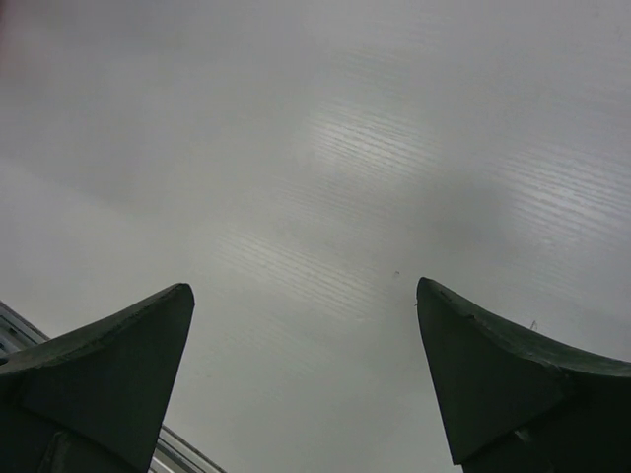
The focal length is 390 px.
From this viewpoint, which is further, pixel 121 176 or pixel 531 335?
pixel 121 176

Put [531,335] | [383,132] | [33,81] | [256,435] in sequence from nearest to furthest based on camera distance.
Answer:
[531,335] < [383,132] < [256,435] < [33,81]

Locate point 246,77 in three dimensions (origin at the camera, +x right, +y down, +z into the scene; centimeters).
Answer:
(-5.6, -12.8, 30.8)

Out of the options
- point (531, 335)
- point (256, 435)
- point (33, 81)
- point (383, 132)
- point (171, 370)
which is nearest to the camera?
point (531, 335)

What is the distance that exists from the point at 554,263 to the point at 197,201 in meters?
0.273

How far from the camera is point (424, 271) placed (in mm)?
265

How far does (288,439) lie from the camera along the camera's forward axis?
0.323 metres

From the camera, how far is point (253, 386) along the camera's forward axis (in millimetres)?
332

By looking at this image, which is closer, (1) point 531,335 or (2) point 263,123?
(1) point 531,335

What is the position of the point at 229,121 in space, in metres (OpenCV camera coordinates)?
(-0.072, -0.096, 0.318)

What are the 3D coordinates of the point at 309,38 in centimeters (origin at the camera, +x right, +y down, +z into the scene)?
(-0.6, -14.7, 28.5)

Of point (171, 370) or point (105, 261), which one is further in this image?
point (105, 261)

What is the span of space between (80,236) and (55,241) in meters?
0.043

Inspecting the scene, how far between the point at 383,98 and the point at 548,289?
0.532ft

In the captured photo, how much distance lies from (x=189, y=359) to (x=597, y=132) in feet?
1.167

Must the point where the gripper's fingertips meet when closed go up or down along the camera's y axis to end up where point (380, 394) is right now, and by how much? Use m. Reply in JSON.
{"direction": "down", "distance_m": 0.095}

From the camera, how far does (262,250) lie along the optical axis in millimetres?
316

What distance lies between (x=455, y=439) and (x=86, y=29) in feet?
1.506

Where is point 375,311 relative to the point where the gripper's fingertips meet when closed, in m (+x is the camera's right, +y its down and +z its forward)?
(0.047, 0.033, 0.132)

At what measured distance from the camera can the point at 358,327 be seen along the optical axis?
288mm

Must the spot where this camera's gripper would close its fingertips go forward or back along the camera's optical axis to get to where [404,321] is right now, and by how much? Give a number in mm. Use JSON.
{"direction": "forward", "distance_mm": 124}

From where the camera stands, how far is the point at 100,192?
0.389 metres

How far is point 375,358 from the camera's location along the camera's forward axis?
28.5cm

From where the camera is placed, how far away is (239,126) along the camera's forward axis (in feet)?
1.032

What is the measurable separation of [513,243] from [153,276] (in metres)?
0.307

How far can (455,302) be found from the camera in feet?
0.382

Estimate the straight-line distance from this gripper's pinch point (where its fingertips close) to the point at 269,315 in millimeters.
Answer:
178
